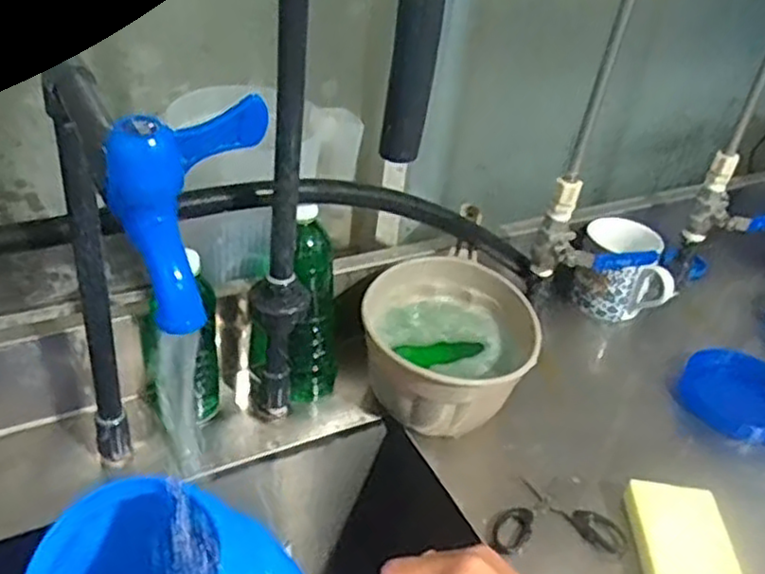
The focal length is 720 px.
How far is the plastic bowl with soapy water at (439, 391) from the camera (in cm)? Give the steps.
Endpoints: (365, 339), (542, 339)
True size ≈ 18.1 cm
Size in the image = 542 − 365 = 177 px
Depth = focal length × true size / size in the image = 720 × 18.1 / 177 = 73.6 cm
